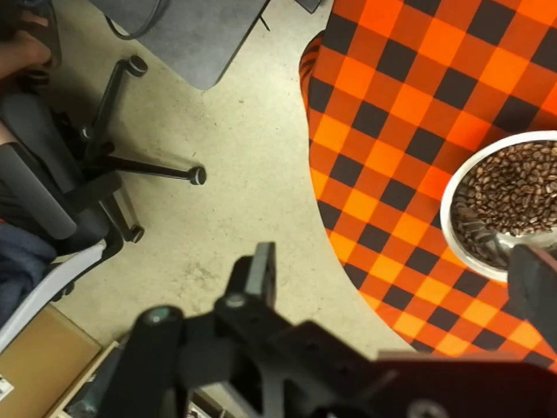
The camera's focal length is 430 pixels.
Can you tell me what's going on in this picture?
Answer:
A camera looks down on a table with an orange and black checkered cloth and a metal bowl of coffee beans, with a grey floor, a black office chair and part of a seated person to the left, and dark gripper parts in the foreground.
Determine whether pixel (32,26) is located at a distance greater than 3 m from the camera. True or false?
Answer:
False
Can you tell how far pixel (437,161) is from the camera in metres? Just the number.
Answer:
0.56
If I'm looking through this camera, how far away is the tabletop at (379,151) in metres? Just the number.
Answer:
0.57
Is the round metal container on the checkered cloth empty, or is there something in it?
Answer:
It isn't empty; it holds a lot of brown coffee beans.
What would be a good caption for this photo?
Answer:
A bowl of coffee beans on an orange and black checkered tablecloth, seen from above beside an office chair.
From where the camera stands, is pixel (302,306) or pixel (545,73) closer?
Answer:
pixel (545,73)
